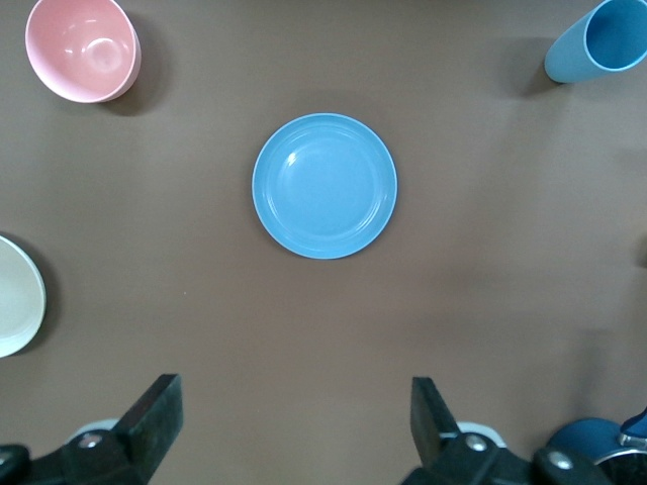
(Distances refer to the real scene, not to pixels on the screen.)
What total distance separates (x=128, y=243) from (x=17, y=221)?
0.167m

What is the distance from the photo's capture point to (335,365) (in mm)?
603

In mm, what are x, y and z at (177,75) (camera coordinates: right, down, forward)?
(-206, -234, 537)

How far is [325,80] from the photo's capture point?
0.537 meters

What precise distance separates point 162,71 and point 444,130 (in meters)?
0.400

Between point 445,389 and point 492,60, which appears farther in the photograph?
point 445,389

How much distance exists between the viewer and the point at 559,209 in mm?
562

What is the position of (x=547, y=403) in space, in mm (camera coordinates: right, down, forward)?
(349, 252, 611)

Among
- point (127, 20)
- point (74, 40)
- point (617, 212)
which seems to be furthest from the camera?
point (617, 212)

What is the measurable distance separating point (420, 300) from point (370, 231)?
131mm

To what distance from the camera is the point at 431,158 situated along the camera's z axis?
55.2 cm

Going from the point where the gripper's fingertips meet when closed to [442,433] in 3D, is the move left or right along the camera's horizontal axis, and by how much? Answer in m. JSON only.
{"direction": "right", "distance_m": 0.045}

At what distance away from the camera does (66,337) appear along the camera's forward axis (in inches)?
23.62

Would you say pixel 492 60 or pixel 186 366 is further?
pixel 186 366

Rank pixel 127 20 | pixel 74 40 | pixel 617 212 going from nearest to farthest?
pixel 127 20 → pixel 74 40 → pixel 617 212

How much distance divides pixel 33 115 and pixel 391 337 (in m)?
0.609

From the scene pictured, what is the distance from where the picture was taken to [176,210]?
567 millimetres

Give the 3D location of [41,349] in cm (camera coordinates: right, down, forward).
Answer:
(-44.3, 16.4, 60.3)

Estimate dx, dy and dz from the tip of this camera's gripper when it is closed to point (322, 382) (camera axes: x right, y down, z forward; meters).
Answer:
(0.006, 0.156, 0.444)

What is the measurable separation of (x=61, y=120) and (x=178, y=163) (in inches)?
6.88

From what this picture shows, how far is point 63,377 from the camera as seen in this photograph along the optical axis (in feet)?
2.004

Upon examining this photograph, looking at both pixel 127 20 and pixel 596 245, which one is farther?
pixel 596 245

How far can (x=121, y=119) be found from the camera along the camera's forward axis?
0.547 meters

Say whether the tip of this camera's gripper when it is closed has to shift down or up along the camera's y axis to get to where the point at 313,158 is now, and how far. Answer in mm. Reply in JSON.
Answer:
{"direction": "up", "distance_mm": 180}

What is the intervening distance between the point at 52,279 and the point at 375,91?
55.2 cm

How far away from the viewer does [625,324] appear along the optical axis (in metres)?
0.589

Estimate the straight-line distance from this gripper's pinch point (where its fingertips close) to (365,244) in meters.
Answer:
0.402
